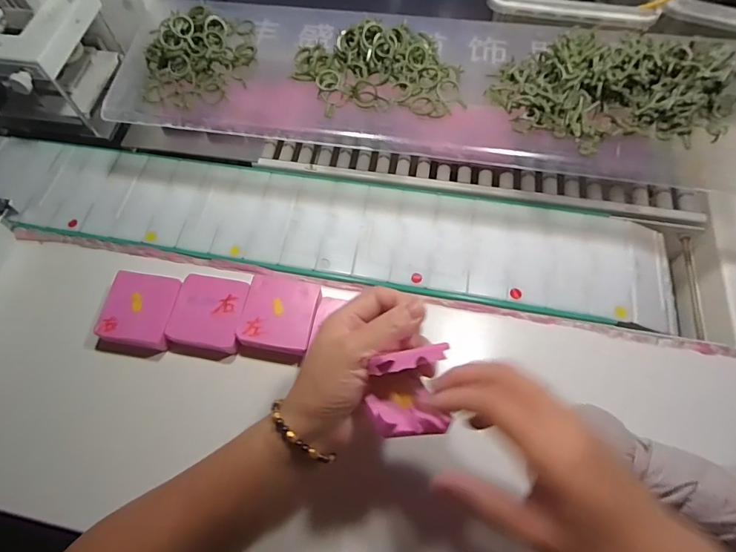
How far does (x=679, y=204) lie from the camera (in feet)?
1.603

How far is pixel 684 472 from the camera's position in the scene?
32.8cm

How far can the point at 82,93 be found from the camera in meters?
0.512

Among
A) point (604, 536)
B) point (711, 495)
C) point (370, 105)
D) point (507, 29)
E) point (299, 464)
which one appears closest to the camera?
point (604, 536)

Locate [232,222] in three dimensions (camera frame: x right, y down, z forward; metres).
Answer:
(-0.147, -0.058, 0.457)

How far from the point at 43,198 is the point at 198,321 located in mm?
254

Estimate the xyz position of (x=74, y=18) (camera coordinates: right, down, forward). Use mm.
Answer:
(-324, -283, 453)

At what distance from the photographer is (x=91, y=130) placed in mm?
503

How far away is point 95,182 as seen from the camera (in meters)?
0.473

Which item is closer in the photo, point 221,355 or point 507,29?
point 221,355

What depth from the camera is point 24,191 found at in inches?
18.19

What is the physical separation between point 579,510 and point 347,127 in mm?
337

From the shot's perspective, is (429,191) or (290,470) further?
(429,191)

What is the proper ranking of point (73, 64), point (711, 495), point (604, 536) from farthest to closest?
point (73, 64)
point (711, 495)
point (604, 536)

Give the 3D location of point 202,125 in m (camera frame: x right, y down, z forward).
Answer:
(-0.162, -0.147, 0.410)

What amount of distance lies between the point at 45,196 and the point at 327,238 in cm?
32.5

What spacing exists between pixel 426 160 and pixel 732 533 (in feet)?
1.340

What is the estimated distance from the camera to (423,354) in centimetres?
28.0

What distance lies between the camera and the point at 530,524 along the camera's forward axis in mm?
237

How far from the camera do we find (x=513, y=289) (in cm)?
42.9

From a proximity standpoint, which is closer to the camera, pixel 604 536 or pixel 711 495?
pixel 604 536

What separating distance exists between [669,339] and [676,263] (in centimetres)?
13.3

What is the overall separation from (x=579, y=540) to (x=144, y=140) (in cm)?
57.2
